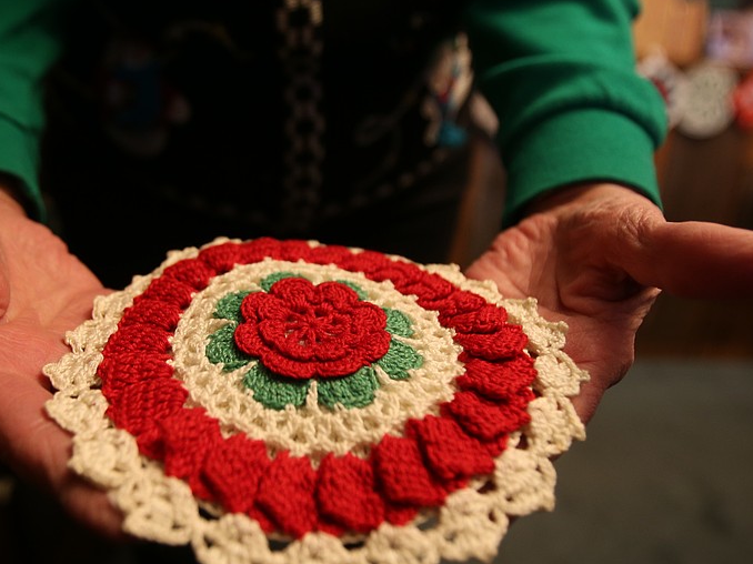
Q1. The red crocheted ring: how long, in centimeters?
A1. About 16.1 centimeters.

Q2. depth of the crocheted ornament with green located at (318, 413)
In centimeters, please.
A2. About 26.7 centimeters.

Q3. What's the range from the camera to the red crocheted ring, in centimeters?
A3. About 27.5 centimeters.

